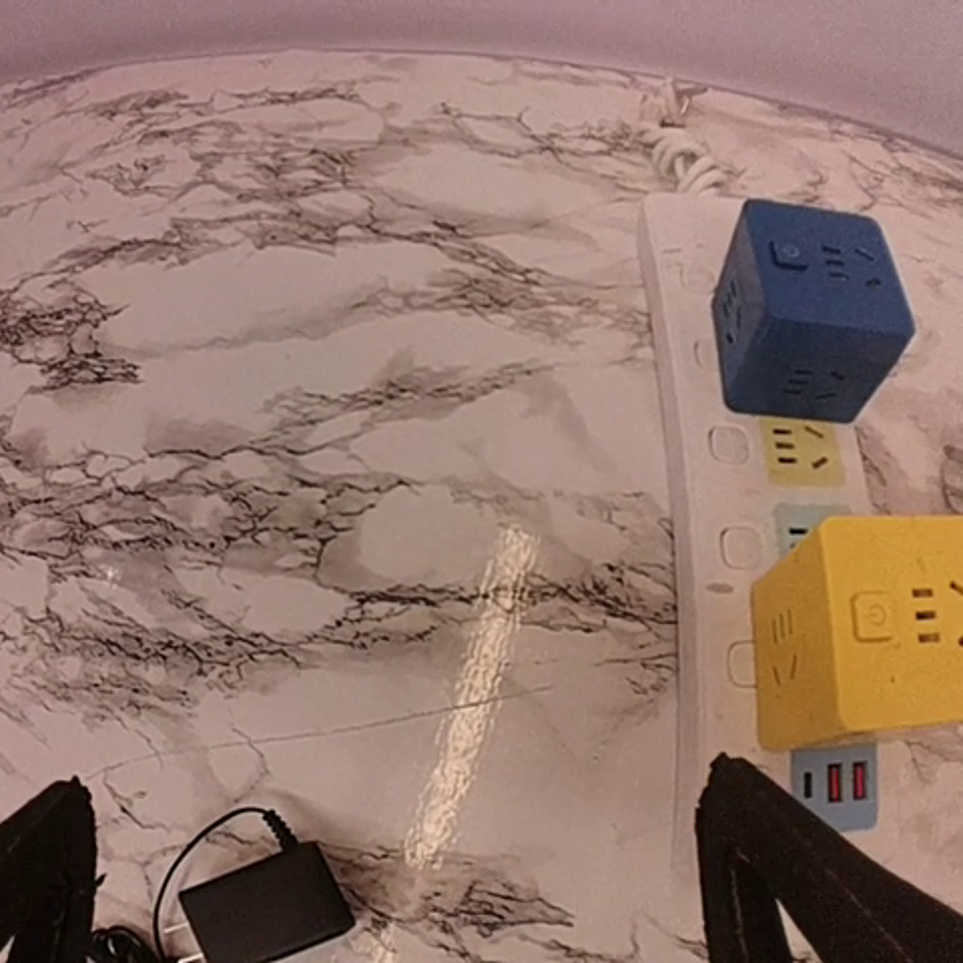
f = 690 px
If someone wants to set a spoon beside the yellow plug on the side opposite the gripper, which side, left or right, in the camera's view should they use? Right
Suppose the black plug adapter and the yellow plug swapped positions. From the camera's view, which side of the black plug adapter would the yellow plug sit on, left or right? Left
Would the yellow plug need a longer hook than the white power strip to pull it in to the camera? No
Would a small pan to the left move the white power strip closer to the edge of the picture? Yes
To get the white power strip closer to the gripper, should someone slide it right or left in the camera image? Left
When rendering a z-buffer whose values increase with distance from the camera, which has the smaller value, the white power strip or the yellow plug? The yellow plug
